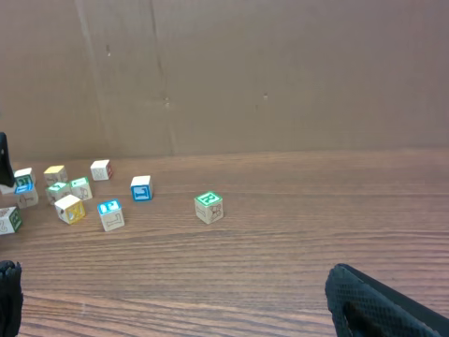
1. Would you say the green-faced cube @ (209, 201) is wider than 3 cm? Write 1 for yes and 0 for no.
1
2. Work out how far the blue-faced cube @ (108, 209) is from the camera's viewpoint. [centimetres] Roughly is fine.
about 43 cm
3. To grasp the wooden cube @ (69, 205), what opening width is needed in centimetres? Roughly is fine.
about 4 cm
